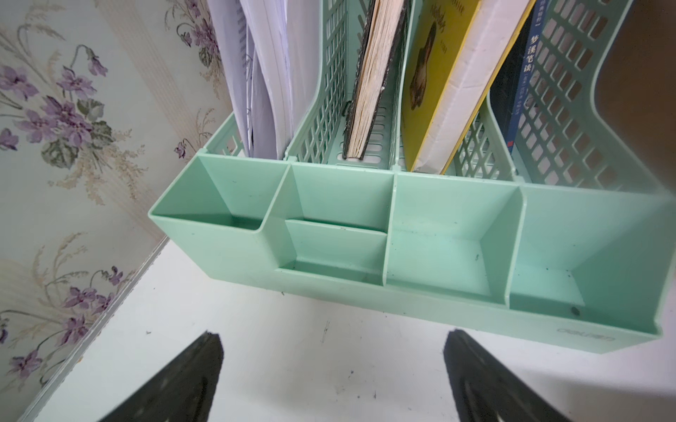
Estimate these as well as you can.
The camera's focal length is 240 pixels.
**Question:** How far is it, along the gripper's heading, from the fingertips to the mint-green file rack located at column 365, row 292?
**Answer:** about 2.7 inches

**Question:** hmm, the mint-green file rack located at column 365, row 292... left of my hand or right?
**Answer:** right

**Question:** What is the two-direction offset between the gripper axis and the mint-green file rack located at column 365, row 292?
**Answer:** right by 0.9 inches and down by 1.7 inches

